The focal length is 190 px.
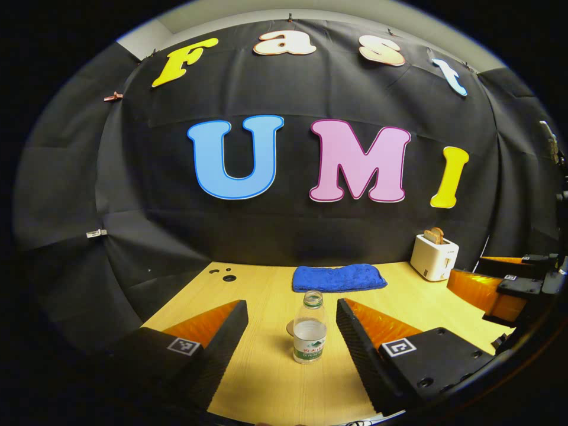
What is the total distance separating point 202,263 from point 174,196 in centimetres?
34.5

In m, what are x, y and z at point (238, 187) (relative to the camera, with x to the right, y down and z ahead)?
(-0.151, -0.096, 0.613)

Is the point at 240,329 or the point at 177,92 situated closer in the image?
the point at 240,329

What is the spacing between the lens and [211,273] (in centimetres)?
71.2

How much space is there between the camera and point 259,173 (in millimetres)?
597

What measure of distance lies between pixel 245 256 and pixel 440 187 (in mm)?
877

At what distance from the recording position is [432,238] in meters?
0.608

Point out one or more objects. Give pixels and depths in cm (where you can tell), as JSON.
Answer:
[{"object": "white toaster", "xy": [435, 257], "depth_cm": 54.1}, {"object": "water bottle", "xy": [310, 331]}, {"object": "folded blue cloth", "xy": [339, 277], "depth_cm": 65.0}, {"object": "wooden table", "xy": [436, 305], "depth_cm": 40.6}]

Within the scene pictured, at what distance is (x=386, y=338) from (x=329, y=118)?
648 millimetres

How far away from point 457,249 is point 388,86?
2.549 feet

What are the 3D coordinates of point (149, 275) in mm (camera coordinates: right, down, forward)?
(-596, 302, 643)

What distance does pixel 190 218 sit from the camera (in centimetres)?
66.5

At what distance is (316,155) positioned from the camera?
0.584m

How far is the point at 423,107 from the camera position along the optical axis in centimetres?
49.4

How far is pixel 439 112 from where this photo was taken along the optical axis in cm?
48.8

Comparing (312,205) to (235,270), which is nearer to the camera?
(312,205)

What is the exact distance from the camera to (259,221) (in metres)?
0.670
